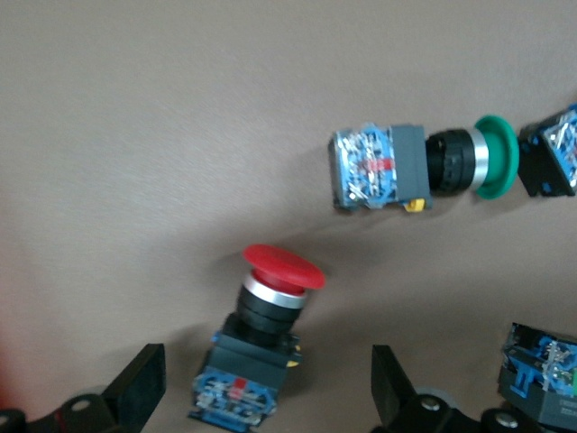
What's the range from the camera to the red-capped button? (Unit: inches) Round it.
6 in

